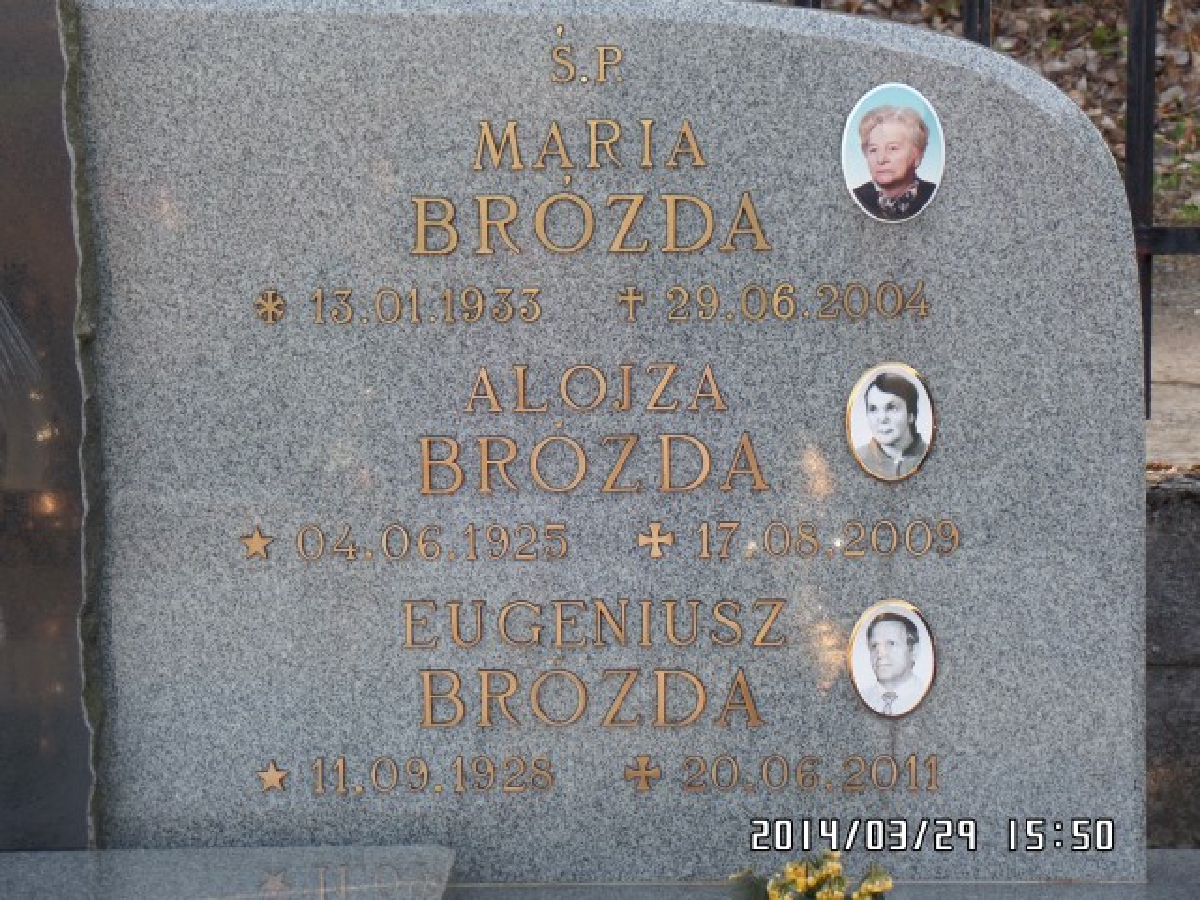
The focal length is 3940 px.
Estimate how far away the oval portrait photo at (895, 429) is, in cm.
347.3
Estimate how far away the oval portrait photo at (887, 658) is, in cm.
351.2
